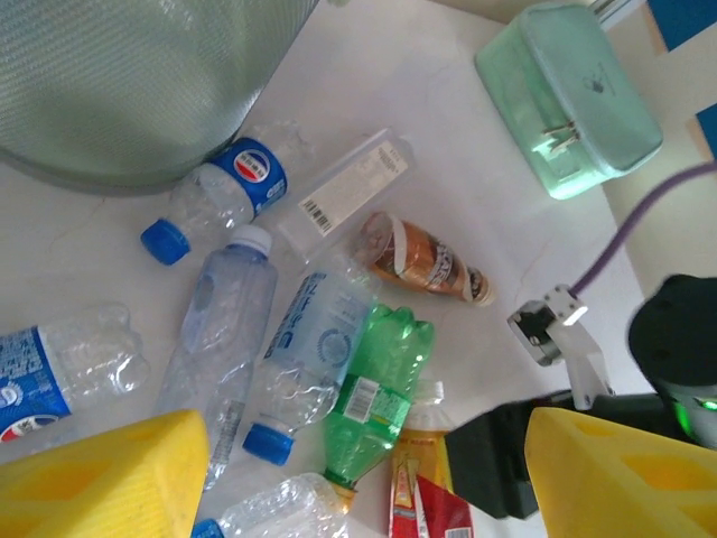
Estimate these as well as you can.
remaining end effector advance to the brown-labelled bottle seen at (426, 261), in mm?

285 millimetres

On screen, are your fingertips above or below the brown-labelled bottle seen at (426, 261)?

below

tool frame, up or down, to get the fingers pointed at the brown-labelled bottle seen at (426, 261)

down

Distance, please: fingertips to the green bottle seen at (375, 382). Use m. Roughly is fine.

0.24 metres

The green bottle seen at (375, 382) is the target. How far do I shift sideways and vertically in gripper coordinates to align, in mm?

right: 10 millimetres, down: 148 millimetres

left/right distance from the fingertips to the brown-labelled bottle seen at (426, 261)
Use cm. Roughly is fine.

right: 6 centimetres

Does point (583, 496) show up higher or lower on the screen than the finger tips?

lower

